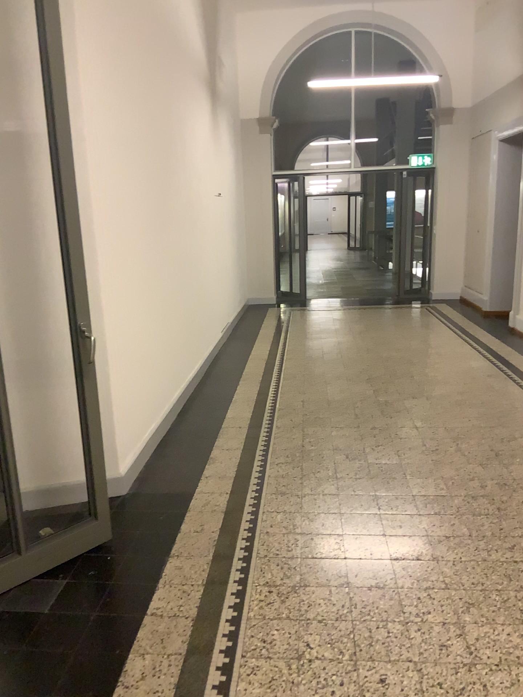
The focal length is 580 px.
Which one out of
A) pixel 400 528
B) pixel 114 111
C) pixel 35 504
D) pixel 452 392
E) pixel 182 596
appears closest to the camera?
pixel 182 596

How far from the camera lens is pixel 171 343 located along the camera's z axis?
461 centimetres

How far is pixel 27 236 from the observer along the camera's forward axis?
287 cm

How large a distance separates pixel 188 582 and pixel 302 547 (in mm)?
557

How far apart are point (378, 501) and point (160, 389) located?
1897 millimetres

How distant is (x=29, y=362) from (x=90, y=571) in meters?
1.10

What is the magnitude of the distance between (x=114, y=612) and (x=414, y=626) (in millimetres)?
1145

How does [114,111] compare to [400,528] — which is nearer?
[400,528]

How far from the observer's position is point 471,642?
2.06 m

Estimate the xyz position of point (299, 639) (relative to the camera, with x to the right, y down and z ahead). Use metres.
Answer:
(0.14, 1.08, 2.09)

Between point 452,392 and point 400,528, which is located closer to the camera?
point 400,528

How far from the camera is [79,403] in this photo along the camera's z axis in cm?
261

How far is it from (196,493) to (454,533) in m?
1.37

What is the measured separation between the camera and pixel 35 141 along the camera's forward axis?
281cm

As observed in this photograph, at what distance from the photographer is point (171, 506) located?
308 centimetres

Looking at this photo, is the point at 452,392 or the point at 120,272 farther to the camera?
the point at 452,392

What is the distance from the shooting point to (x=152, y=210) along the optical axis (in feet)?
13.5

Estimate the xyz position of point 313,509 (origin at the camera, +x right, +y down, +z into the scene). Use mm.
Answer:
(276, 879, 3016)

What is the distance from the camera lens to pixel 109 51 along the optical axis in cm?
321

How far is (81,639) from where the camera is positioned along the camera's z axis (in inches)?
83.3

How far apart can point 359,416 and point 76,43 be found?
3.00 m

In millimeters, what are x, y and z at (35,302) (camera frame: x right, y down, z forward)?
(-1139, -196, 2926)

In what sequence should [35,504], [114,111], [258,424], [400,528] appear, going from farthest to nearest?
[258,424], [114,111], [35,504], [400,528]
